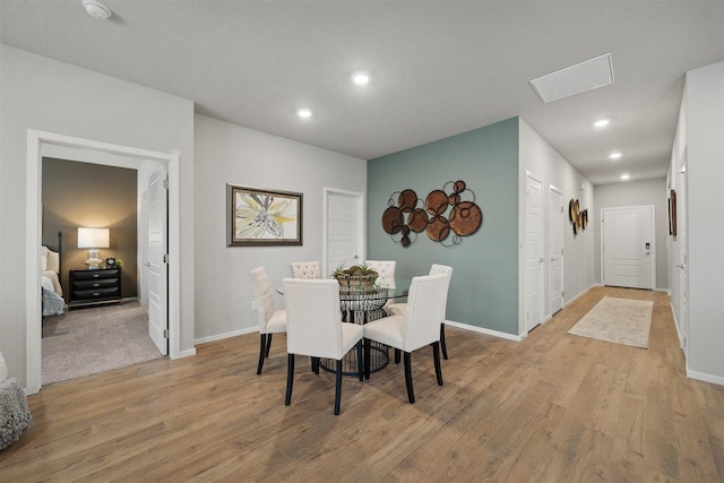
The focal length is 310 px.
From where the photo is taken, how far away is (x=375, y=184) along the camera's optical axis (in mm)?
5395

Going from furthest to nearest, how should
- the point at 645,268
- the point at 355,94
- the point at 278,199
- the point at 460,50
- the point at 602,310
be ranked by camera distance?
1. the point at 645,268
2. the point at 602,310
3. the point at 278,199
4. the point at 355,94
5. the point at 460,50

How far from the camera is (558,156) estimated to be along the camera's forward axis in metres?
5.01

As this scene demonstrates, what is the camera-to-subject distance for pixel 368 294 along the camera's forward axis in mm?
2584

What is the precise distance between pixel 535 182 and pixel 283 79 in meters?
3.35

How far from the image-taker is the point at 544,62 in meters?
2.49

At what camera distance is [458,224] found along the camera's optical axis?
4.13 metres

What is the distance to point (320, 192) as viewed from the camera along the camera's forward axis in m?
4.77

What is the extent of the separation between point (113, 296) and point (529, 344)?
671 cm

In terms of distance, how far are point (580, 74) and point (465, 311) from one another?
111 inches

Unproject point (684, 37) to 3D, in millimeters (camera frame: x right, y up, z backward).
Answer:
(2291, 1444, -2176)

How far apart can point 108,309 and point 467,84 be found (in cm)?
638

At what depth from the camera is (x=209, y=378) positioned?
8.57ft

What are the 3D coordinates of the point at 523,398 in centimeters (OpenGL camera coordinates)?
(120, -117, -228)

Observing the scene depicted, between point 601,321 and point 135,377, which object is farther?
point 601,321

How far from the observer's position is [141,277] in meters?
5.75

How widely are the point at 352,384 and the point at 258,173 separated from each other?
2.88 metres

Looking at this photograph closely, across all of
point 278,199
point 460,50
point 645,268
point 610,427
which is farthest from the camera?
point 645,268

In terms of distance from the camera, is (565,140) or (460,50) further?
(565,140)

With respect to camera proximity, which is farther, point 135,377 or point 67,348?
point 67,348

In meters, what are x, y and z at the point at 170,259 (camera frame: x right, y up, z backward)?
(-1.90, -0.18, -3.04)

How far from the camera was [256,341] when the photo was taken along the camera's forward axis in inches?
142

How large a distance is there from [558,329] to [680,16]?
3.35m
